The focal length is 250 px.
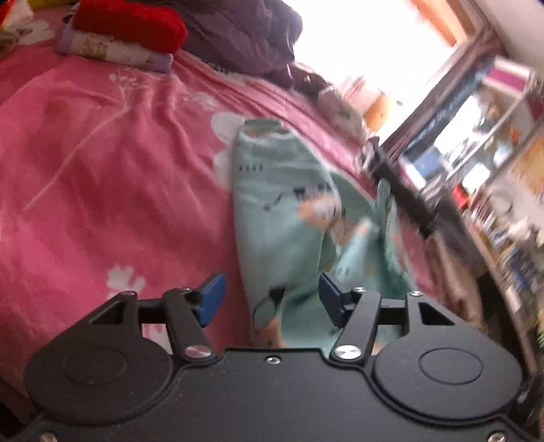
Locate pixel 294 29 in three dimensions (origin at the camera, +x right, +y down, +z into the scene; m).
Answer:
(0.068, -0.623, 0.661)

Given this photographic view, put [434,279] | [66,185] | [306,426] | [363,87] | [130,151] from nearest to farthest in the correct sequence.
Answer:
[306,426], [66,185], [130,151], [434,279], [363,87]

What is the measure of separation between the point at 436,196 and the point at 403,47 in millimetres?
3254

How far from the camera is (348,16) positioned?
2423 millimetres

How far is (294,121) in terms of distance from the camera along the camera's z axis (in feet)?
1.810

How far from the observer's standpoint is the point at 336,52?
2.798 meters

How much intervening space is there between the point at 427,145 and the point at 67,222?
8.041 feet

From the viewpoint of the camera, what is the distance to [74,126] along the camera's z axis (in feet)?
0.553

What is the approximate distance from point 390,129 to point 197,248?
7.998 feet

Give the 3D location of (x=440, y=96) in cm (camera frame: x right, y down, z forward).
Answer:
(154.2, -113.4, 176.8)

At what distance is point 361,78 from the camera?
297.1 cm

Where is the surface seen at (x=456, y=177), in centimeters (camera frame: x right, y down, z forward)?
(141.2, -32.0, 156.5)

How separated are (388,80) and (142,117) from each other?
3.705 m

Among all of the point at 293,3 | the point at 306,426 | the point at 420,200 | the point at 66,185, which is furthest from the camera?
the point at 293,3

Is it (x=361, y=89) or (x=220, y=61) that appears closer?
(x=220, y=61)

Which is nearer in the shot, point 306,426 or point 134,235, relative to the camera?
point 306,426

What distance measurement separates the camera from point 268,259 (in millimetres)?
197

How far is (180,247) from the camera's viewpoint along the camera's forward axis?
0.596 ft

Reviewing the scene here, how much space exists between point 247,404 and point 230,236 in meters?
0.179

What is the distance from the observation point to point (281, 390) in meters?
0.045

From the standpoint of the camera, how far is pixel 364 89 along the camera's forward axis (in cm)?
308.2

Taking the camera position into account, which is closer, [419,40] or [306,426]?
[306,426]

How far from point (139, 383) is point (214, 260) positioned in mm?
153
